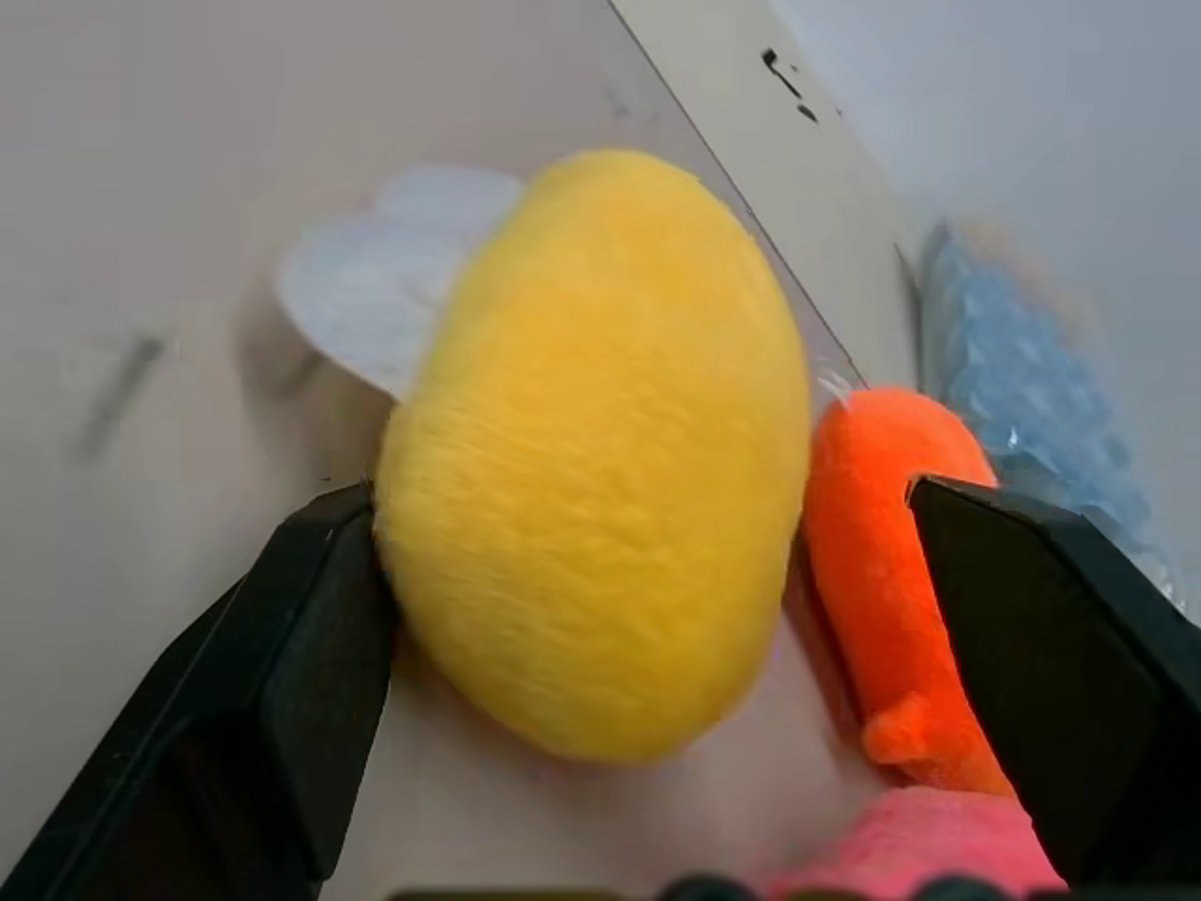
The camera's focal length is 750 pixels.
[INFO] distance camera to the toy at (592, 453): 8 centimeters
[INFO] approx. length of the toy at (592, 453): 8 centimeters
